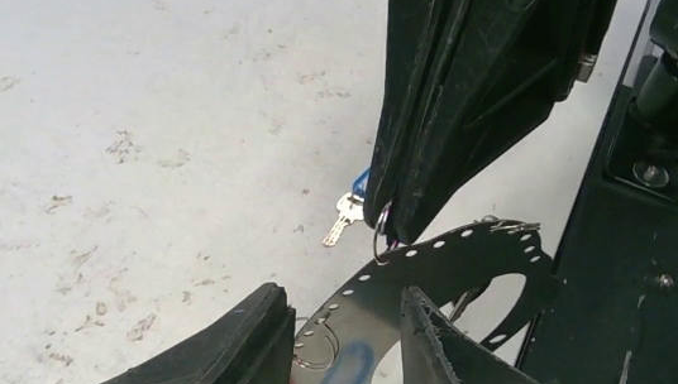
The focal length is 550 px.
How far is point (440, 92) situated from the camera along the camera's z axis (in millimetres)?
164

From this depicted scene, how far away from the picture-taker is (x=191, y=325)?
0.36 m

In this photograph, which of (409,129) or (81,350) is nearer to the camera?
(409,129)

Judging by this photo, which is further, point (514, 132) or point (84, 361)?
point (84, 361)

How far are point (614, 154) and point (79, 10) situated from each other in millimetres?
539

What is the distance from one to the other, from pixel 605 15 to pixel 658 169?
333 mm

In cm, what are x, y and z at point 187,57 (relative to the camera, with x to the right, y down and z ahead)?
(-14.4, -12.8, 54.1)

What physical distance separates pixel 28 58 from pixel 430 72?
0.49 metres

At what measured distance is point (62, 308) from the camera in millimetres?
363

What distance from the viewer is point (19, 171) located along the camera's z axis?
0.44m

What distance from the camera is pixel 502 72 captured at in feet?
0.56

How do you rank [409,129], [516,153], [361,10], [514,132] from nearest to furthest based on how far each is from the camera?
[409,129]
[514,132]
[516,153]
[361,10]

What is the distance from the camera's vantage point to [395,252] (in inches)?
6.88

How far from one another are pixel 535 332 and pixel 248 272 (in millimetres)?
203

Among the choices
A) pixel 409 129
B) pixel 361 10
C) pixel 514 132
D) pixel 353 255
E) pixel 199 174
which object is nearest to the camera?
pixel 409 129

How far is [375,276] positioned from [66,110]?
0.41 m

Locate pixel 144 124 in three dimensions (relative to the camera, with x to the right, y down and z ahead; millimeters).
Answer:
(-165, -57, 480)

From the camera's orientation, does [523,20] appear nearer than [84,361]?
Yes

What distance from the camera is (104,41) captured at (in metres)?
0.55

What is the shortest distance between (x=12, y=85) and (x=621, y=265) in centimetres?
53.6

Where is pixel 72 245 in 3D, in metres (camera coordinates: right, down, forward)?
(-0.190, 0.039, 0.396)

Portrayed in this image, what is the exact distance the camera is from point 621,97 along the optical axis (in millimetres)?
520

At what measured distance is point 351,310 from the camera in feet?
0.60
